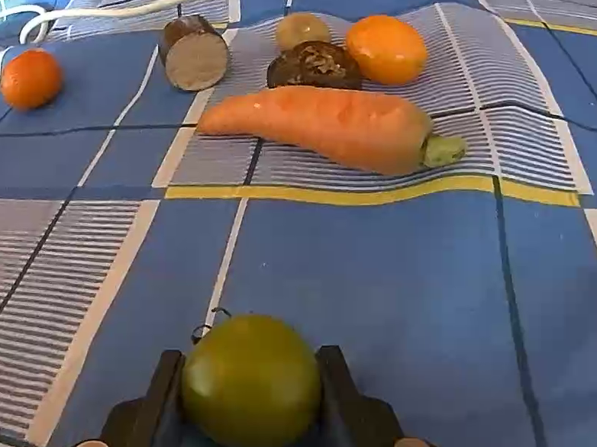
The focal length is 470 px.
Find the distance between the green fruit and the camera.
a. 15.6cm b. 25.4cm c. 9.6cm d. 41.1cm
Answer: c.
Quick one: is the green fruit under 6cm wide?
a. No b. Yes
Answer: b.
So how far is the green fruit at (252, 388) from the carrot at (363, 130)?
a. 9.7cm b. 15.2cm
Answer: a.
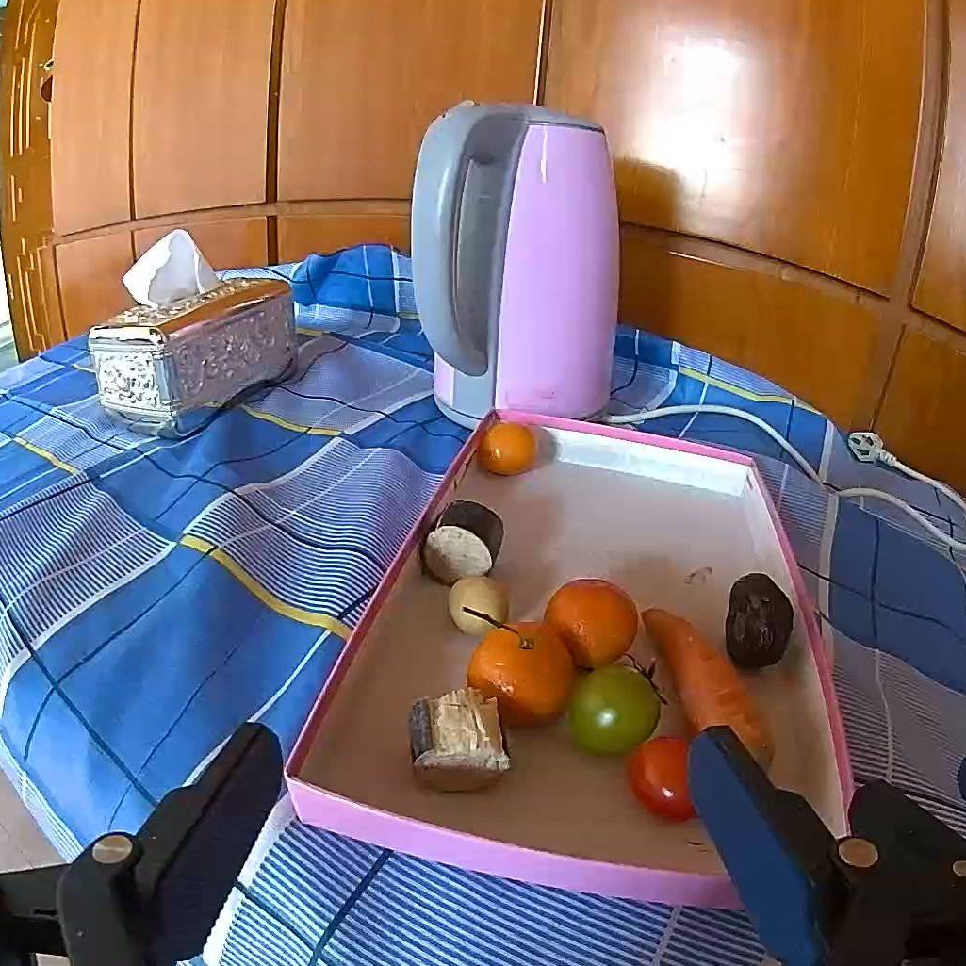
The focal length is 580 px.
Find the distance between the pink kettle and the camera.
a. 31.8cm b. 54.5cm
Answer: a.
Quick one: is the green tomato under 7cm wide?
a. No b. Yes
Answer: b.
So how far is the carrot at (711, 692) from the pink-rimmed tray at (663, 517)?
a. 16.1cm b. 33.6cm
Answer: a.
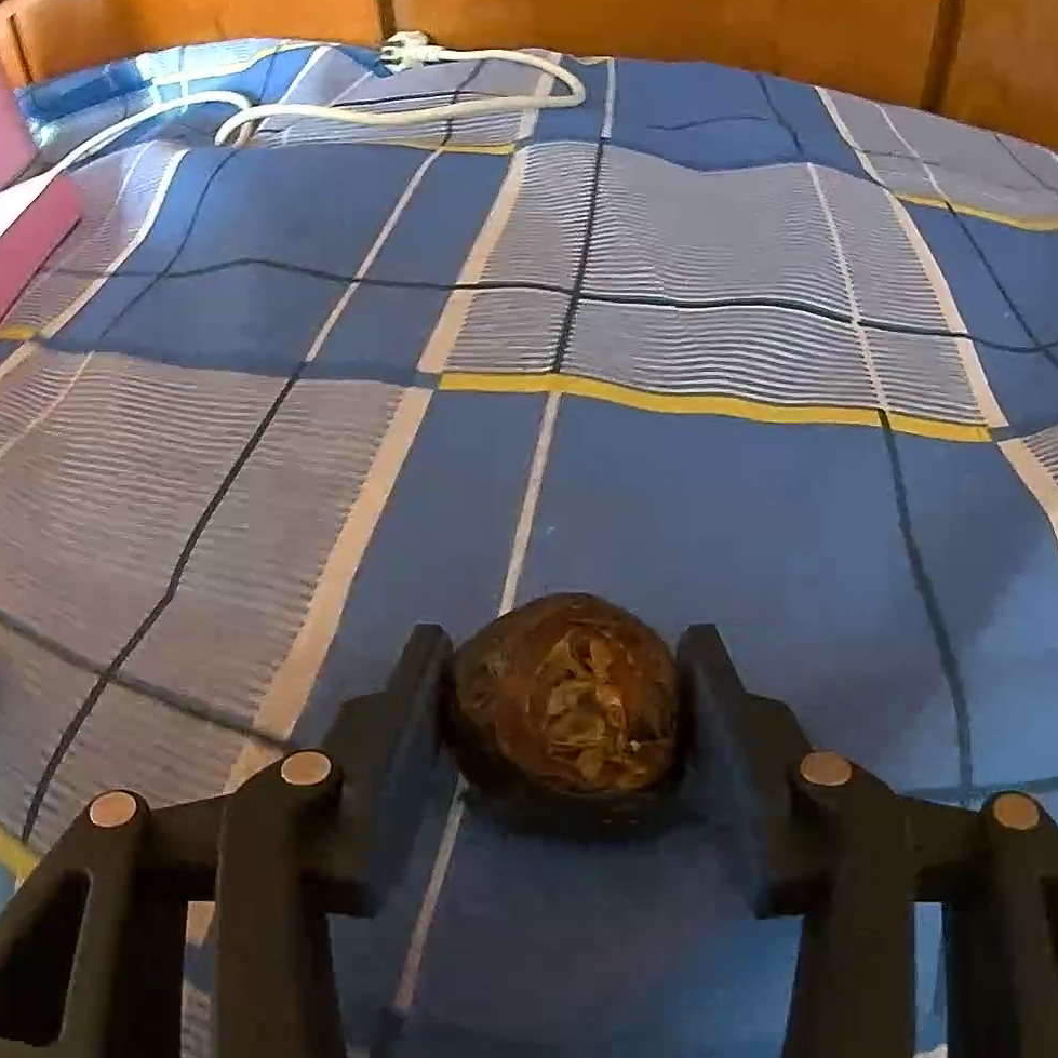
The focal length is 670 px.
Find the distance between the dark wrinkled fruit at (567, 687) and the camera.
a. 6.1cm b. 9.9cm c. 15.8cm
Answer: b.
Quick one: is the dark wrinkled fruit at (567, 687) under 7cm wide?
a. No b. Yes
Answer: b.
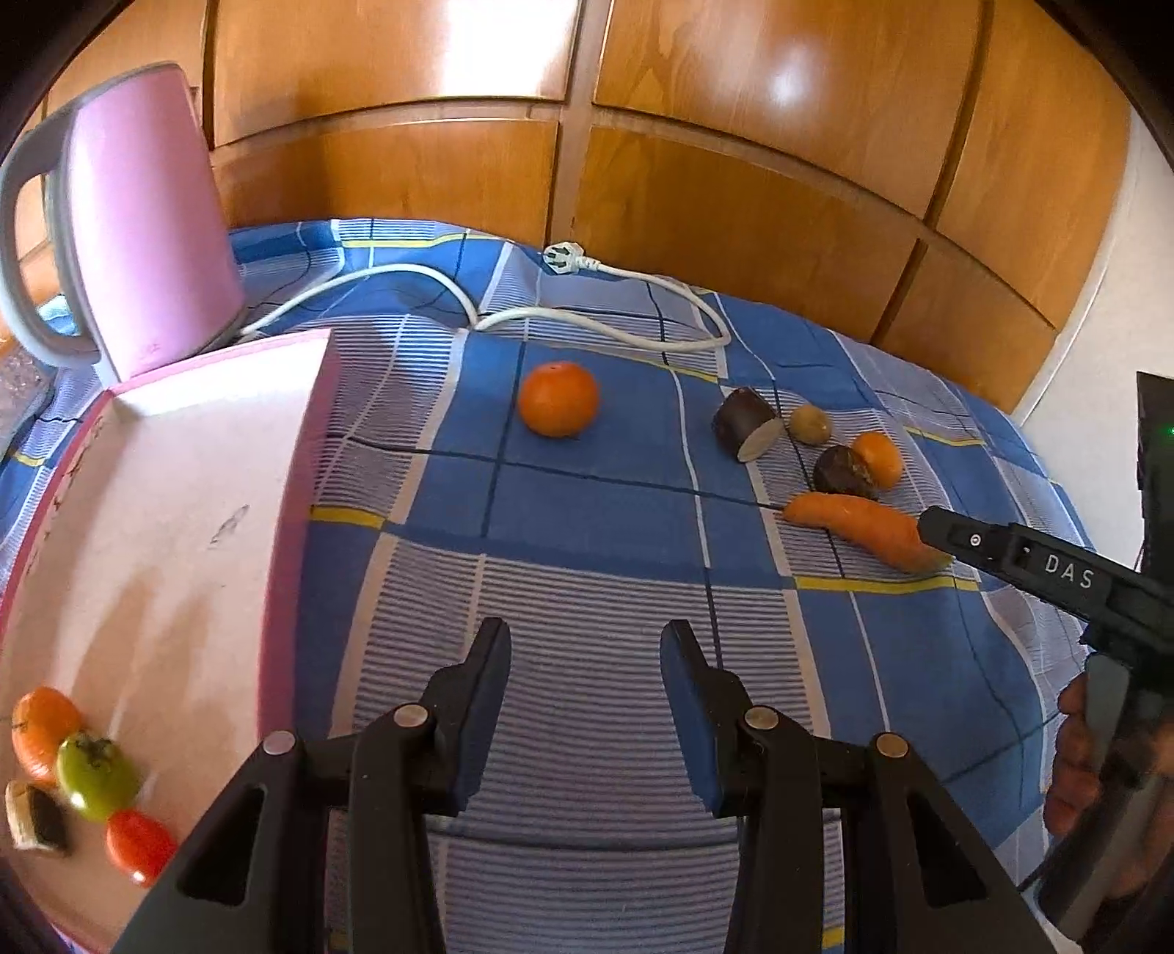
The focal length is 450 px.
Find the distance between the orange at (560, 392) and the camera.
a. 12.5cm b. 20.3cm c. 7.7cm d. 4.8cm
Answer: b.
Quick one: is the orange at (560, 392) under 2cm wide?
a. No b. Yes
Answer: a.
